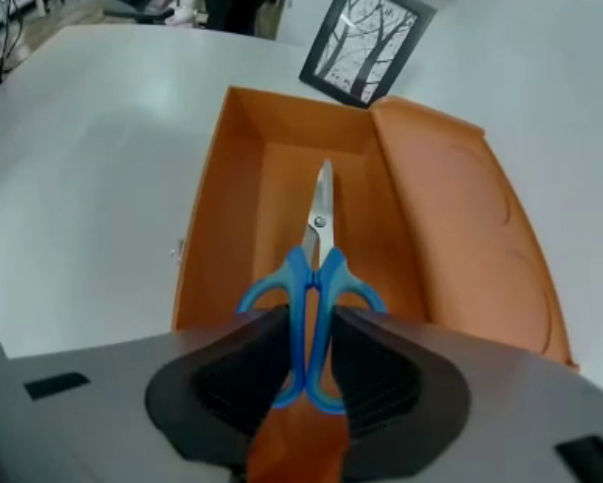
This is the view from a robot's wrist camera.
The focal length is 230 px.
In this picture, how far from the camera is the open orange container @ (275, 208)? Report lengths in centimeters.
20.6 centimeters
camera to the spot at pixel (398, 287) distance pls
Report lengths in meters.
0.195 meters
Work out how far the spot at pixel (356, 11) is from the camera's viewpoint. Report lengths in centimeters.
19.6 centimeters
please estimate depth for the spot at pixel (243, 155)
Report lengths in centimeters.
20.7 centimeters
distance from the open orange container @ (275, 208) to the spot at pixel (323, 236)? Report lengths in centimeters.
8.5 centimeters
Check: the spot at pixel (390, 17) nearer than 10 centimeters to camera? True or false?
False
